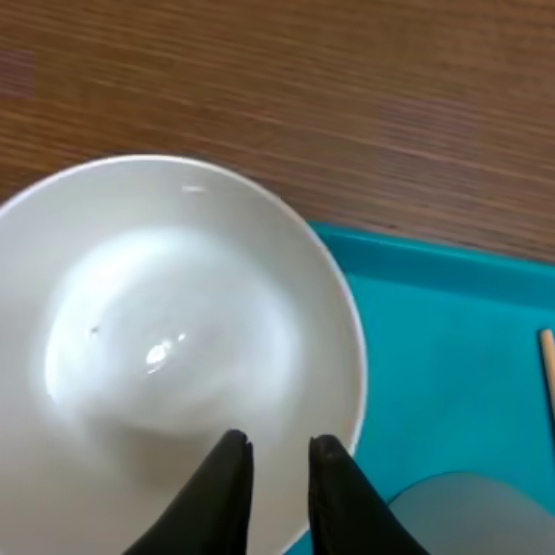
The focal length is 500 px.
Prompt: Along the tool's pointing axis, how far past the tip is the white bowl seen at (134, 355)? Measure in cm.
Response: 7.4 centimeters

Prompt: Along the line the hand is pointing, how far ahead of the fingertips does the teal tray seen at (466, 355) lie? Measure in cm.
Response: 8.3 centimeters

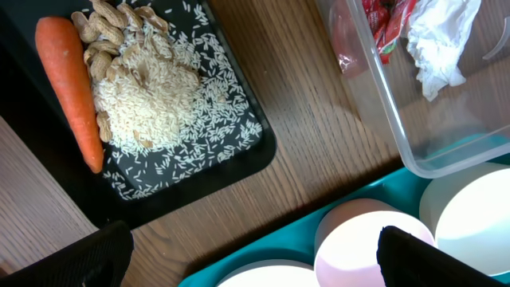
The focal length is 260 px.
Prompt: Along the tool's pointing axis, how far past the tip is the carrot? Measure in cm.
Response: 13.9 centimeters

Prompt: Along the line the hand is pointing, how far ahead of the fingertips does the black tray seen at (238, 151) lie? Measure in cm.
Response: 15.9 centimeters

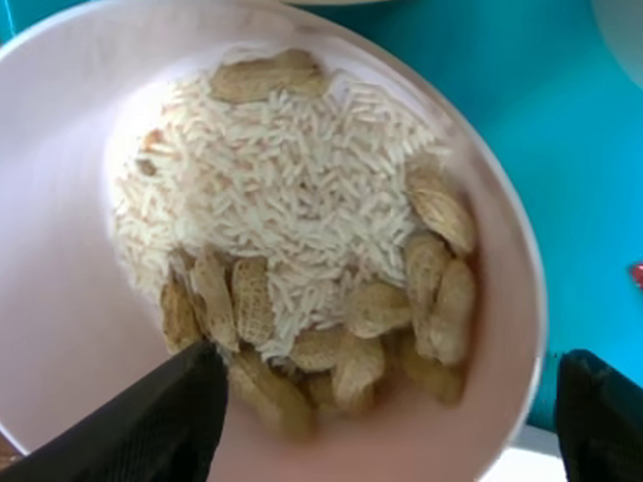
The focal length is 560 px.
Prompt: Along the tool's pointing axis, how far past the tip is the teal tray seen at (538, 102)? Measure in cm.
Response: 5.6 centimeters

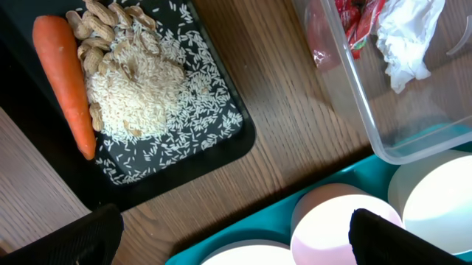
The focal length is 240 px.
Prompt: Along the tool's pointing axis, how far past the tip is the red wrapper? Measure in cm.
Response: 15.9 centimeters

